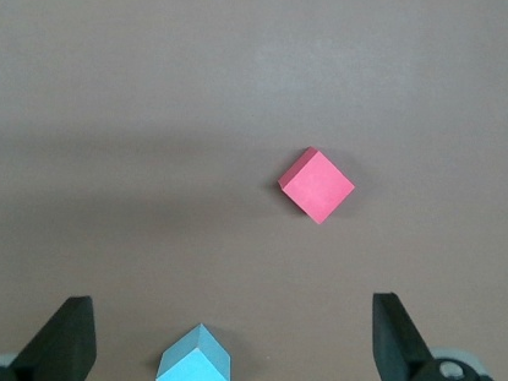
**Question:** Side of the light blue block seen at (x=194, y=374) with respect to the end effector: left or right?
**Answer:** Confirmed: left.

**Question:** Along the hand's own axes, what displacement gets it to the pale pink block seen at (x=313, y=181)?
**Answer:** In the end effector's own frame, reaching the pale pink block seen at (x=313, y=181) takes a move of 6.7 cm right, 4.2 cm down and 36.1 cm forward.

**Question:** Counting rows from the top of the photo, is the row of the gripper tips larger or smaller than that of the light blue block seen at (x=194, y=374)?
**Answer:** The row number is smaller for the gripper tips.

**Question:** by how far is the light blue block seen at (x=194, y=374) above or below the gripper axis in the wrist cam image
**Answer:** Shift 26.0 cm down to line up.

